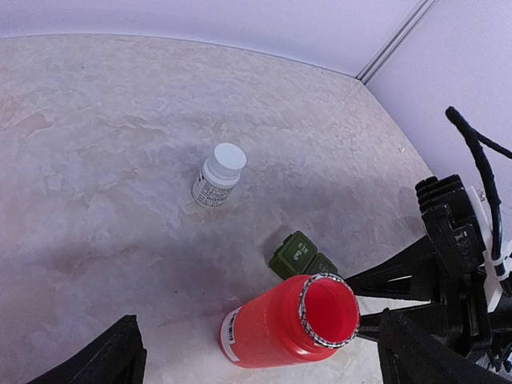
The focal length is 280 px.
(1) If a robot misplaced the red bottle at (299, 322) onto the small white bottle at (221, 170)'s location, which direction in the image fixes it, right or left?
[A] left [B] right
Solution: [B] right
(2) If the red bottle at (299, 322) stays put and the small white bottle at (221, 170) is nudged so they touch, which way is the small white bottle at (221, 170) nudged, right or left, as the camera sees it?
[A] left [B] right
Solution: [B] right
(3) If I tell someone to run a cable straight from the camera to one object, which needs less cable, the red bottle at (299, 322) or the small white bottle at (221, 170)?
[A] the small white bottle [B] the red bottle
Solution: [B] the red bottle
